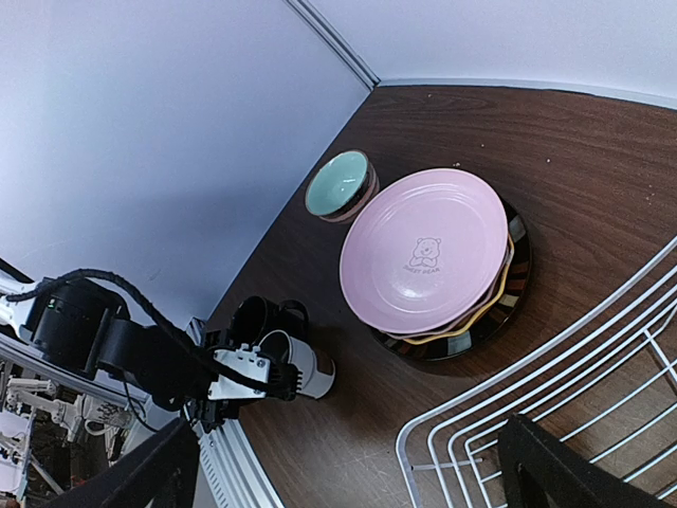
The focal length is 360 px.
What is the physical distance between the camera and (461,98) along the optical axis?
561mm

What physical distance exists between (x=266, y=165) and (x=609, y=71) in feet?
2.215

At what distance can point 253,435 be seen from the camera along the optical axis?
495mm

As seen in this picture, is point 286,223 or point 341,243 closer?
point 341,243

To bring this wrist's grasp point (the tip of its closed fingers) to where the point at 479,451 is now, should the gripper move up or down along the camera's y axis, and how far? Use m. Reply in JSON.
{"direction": "down", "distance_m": 0.138}

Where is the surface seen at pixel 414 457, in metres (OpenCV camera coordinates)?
(0.074, 0.217, 0.332)

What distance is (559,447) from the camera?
6.7cm

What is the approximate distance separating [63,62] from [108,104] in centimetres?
13.1

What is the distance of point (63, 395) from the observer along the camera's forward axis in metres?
1.062

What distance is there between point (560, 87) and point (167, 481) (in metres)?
0.596

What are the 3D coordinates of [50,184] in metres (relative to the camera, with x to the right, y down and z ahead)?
(-0.564, -0.129, 0.522)

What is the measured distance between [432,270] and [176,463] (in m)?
0.332

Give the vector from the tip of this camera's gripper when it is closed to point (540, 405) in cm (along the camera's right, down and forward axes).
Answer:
(18.1, 8.9, 18.6)

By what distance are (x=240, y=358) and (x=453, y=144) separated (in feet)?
1.401

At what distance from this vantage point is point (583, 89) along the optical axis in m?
0.398

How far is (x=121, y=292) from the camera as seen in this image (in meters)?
0.643

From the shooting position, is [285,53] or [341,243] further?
[285,53]

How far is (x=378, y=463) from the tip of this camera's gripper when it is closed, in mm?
319

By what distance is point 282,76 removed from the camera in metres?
0.716

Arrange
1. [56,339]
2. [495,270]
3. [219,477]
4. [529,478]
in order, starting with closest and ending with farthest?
[529,478] → [56,339] → [495,270] → [219,477]

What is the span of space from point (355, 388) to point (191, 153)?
54.7cm

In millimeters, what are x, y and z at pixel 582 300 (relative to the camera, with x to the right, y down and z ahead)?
(234, 48, 297)

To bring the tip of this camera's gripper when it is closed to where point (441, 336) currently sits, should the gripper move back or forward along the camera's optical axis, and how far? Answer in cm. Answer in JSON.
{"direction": "forward", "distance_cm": 25.1}

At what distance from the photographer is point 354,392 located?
424mm

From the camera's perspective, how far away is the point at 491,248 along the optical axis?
33.3cm

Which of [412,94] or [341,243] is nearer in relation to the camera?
[341,243]

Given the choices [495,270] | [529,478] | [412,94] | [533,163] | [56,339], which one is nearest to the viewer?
[529,478]
